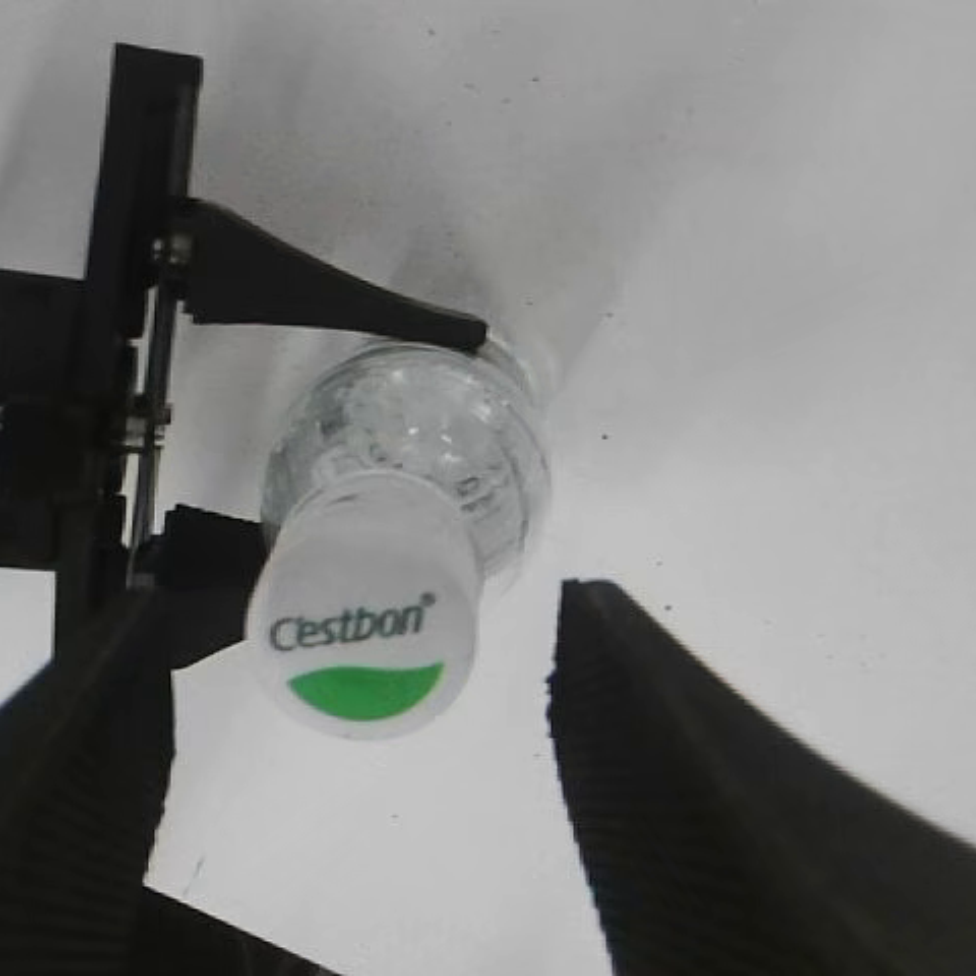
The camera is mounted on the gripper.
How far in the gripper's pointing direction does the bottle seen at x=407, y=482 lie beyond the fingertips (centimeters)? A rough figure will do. 3 cm.
